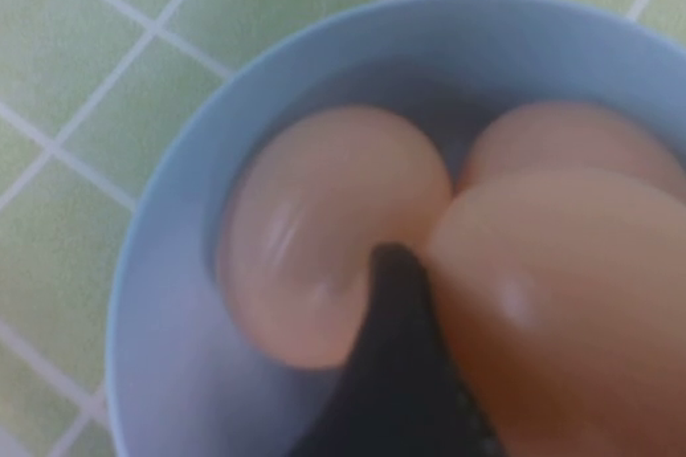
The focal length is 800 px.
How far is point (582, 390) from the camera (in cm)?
9.5
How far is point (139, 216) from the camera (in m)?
0.152
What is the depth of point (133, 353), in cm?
14.5
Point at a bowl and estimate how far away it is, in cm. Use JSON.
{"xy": [449, 60], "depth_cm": 16.8}
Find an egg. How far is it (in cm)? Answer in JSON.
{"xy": [352, 179], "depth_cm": 14.9}
